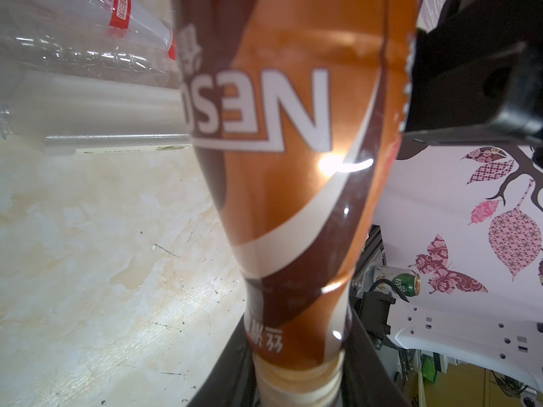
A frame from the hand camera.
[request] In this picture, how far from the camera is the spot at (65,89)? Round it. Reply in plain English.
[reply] 0.24 metres, roughly.
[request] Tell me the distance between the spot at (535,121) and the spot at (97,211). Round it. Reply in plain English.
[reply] Close to 0.32 metres.
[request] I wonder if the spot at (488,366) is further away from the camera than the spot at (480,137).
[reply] yes
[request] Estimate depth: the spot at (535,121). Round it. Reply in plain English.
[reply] Its depth is about 0.05 metres.
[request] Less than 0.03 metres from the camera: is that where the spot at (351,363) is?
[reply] no
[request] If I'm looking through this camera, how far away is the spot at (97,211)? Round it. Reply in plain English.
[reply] The spot at (97,211) sits about 0.25 metres away.
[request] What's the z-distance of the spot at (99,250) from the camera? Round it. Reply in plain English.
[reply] Somewhere near 0.25 metres.
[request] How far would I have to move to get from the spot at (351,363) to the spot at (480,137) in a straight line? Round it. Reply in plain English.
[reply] Best guess: 0.07 metres.
